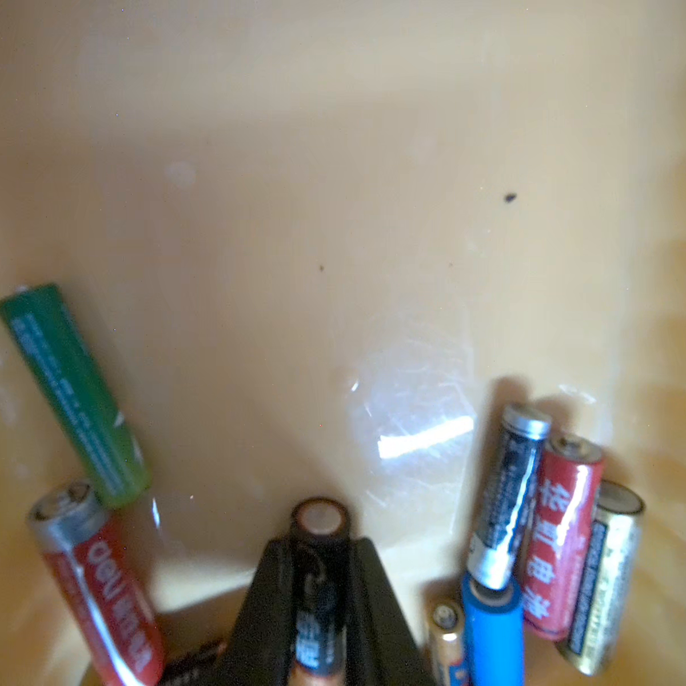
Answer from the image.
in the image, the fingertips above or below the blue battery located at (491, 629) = Above.
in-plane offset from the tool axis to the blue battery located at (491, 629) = Right: 1.6 in; down: 0.6 in.
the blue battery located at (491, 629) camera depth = 3.7 in.
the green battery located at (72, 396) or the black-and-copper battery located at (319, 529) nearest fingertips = The black-and-copper battery.
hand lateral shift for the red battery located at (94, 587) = Left: 1.9 in.
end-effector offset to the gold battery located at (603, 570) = Right: 2.6 in; down: 0.0 in; back: 0.2 in.
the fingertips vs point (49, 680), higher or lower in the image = Higher.
